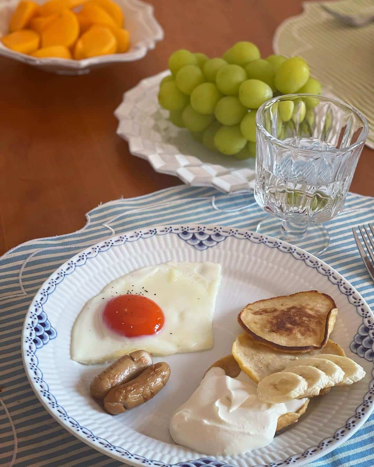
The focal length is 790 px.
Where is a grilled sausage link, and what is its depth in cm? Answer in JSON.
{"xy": [137, 389], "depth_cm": 47.8}
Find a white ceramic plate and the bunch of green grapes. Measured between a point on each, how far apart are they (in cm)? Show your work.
White ceramic plate: at (176, 144), depth ≈ 71.1 cm
Bunch of green grapes: at (231, 94), depth ≈ 67.2 cm
Gap in the image plane ≈ 6.1 cm
Depth gap = 71.1 - 67.2 = 3.9 cm
Distance = sqrt(gap in the image plane^2 + depth gap^2) = sqrt(6.1^2 + 3.9^2) = 7.2 cm
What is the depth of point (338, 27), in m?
0.926
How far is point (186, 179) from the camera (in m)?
0.648
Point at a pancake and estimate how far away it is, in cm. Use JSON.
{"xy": [269, 357], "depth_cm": 49.3}
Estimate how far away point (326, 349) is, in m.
0.504
